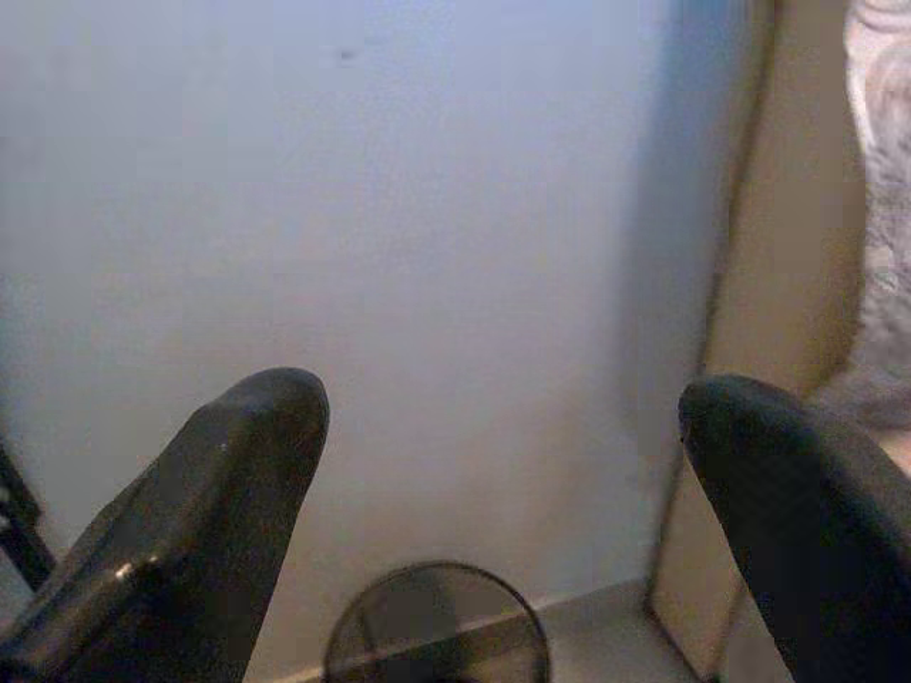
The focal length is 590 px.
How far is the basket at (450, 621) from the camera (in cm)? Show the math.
Real size ~ 26.8 cm
Edges: (338, 621), (538, 621)
Size in pixels = 538 - 338 = 200 px
Depth = focal length * real size / size in pixels = 590 * 26.8 / 200 = 79.1 cm
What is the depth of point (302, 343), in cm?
53.7
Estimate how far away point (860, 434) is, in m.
0.074
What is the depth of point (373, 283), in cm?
53.0
